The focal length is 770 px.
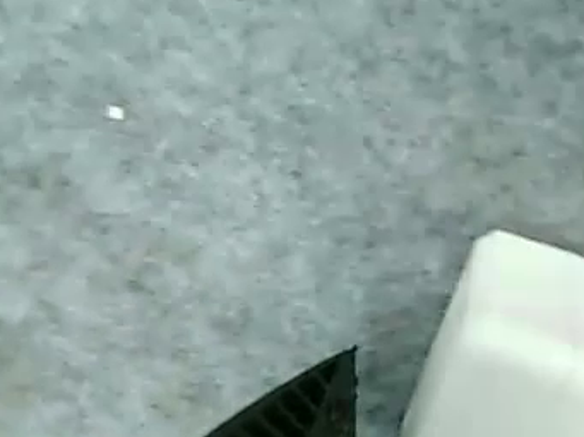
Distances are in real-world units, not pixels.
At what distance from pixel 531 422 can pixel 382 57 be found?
5.2cm

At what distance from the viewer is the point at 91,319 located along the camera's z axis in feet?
0.42

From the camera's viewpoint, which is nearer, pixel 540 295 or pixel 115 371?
pixel 540 295

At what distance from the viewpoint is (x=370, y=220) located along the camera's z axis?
0.11 m

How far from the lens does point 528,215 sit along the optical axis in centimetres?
10.7

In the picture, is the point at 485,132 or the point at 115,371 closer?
the point at 485,132

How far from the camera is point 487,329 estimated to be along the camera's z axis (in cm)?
8.2

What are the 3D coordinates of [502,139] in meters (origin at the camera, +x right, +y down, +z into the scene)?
(0.029, -0.011, 0.105)

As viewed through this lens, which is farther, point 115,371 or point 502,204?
point 115,371

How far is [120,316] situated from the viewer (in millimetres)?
126

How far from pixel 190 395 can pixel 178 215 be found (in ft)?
0.10

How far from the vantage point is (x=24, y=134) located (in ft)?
0.39

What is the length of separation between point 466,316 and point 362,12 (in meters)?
0.04

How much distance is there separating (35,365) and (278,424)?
0.04m

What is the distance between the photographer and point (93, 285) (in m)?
0.12

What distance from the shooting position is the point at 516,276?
9.3 centimetres

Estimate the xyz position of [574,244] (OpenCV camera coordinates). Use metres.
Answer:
(0.040, 0.004, 0.107)

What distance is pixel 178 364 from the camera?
0.13 meters

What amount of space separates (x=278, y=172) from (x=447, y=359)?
0.04m

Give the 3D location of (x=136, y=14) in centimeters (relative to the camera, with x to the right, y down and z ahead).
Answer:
(-2.1, -2.7, 11.0)
